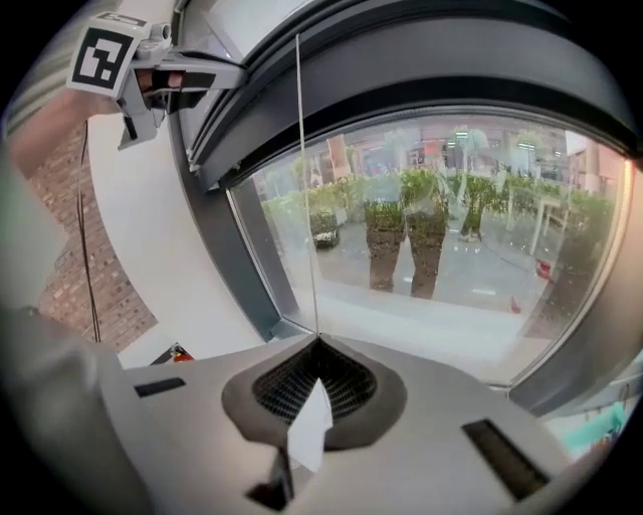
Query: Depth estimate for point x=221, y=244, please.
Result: roughly 41 cm
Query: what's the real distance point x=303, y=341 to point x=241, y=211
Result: roughly 47 cm
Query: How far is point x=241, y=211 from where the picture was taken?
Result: roughly 44 cm
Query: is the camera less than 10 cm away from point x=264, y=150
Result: no
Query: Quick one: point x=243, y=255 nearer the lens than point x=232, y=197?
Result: no
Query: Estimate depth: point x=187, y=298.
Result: roughly 36 cm
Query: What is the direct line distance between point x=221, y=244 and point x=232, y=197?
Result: roughly 15 cm
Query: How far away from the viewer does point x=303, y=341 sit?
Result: roughly 10 cm
